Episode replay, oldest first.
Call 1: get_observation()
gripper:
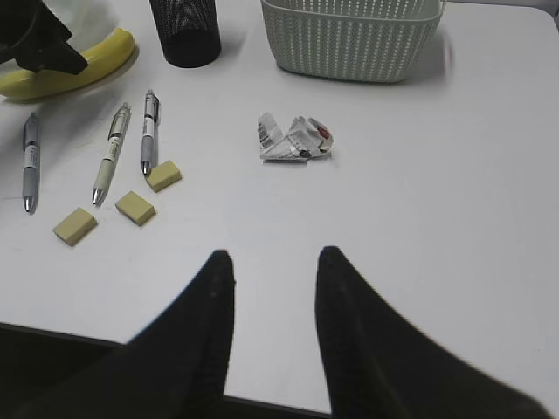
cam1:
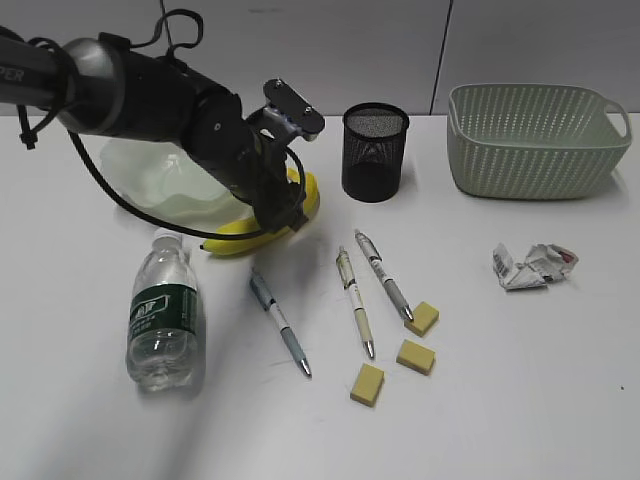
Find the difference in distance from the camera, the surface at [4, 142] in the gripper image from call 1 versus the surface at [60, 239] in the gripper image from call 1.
Subtracting the depth of the surface at [60, 239] in the gripper image from call 1 from that of the surface at [4, 142] in the gripper image from call 1 gives 76 mm.
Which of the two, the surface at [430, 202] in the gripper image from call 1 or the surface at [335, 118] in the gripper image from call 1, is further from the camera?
When the surface at [430, 202] in the gripper image from call 1 and the surface at [335, 118] in the gripper image from call 1 are compared by camera distance, the farther is the surface at [335, 118] in the gripper image from call 1.
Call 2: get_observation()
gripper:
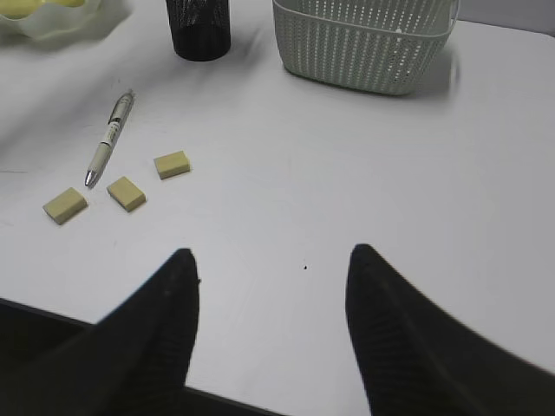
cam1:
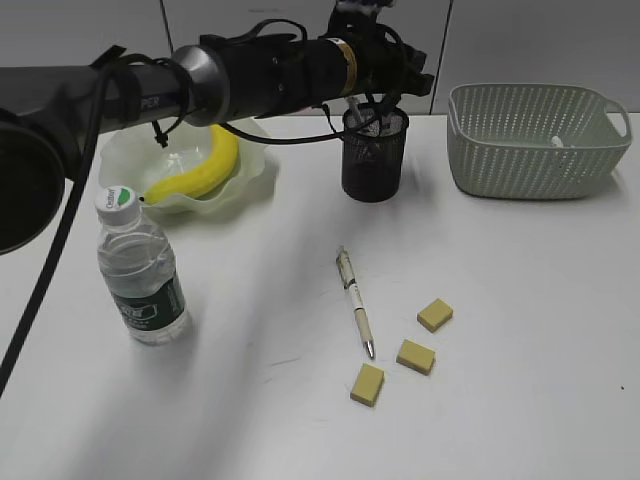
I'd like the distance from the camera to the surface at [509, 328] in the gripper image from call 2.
The distance from the camera to the surface at [509, 328] in the gripper image from call 2 is 335 mm.
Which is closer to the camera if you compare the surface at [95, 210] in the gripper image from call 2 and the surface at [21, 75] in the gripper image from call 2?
Of the surface at [95, 210] in the gripper image from call 2 and the surface at [21, 75] in the gripper image from call 2, the shallower in depth is the surface at [95, 210] in the gripper image from call 2.
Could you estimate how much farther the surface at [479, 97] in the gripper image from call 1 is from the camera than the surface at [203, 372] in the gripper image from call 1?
The additional distance from the camera to the surface at [479, 97] in the gripper image from call 1, beyond the surface at [203, 372] in the gripper image from call 1, is 417 mm.
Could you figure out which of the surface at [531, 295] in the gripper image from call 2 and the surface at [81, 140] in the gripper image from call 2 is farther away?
From the camera's viewpoint, the farther of the surface at [531, 295] in the gripper image from call 2 and the surface at [81, 140] in the gripper image from call 2 is the surface at [81, 140] in the gripper image from call 2.
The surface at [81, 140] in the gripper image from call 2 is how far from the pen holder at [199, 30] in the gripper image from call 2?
The surface at [81, 140] in the gripper image from call 2 lies at a distance from the pen holder at [199, 30] in the gripper image from call 2 of about 190 mm.
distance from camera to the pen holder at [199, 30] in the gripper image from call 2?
Seen from the camera, the pen holder at [199, 30] in the gripper image from call 2 lies at a depth of 513 mm.
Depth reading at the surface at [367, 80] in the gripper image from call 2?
From the lens, the surface at [367, 80] in the gripper image from call 2 is about 492 mm away.
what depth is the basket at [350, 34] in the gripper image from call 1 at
The image puts the basket at [350, 34] in the gripper image from call 1 at a depth of 457 mm.
